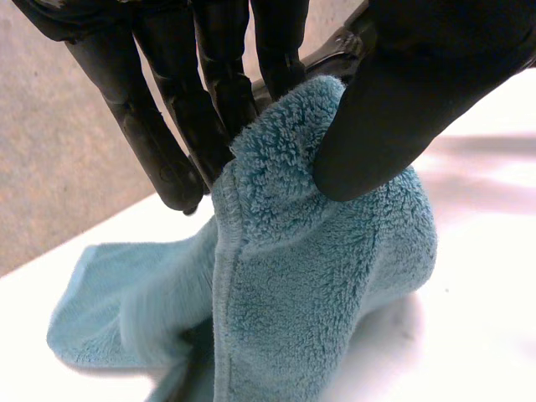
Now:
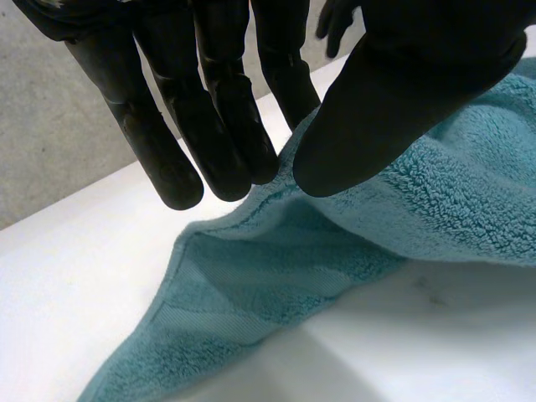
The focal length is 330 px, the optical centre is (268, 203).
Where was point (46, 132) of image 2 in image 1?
[68, 173]
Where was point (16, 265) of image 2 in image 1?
[43, 298]
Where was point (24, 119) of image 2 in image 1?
[49, 162]
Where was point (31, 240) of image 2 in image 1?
[55, 274]
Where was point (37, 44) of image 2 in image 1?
[63, 97]
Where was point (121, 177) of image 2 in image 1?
[135, 213]
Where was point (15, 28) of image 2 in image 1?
[45, 85]
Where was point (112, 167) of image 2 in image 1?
[127, 203]
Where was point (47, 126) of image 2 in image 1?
[69, 167]
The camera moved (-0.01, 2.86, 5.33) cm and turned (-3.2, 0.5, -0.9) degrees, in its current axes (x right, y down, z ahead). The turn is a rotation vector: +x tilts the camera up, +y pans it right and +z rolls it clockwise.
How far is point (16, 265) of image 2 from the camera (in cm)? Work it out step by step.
Same point in image 1: (43, 298)
Lens distortion: small
Corrected for the turn = (43, 298) rotated by (3.2, -0.5, 0.9) degrees = (41, 275)
Parallax in x = 41 - 16 = 25 px
Pixels from centre = 41 - 268 = -227 px
Depth = (focal length · move right - pixels from centre · move ahead) / parallax = (330 · (-0.01) - (-227) · 5.33) / 25 = (-3.3 - (-1209.91)) / 25 = 1206.61 / 25 = 48.3 cm
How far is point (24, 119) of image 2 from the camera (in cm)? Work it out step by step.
Same point in image 1: (49, 162)
Lens distortion: small
Corrected for the turn = (49, 162) rotated by (3.2, -0.5, 0.9) degrees = (44, 139)
Parallax in x = 44 - 24 = 20 px
Pixels from centre = 44 - 268 = -224 px
Depth = (focal length · move right - pixels from centre · move ahead) / parallax = (330 · (-0.01) - (-224) · 5.33) / 20 = (-3.3 - (-1193.92)) / 20 = 1190.62 / 20 = 59.5 cm
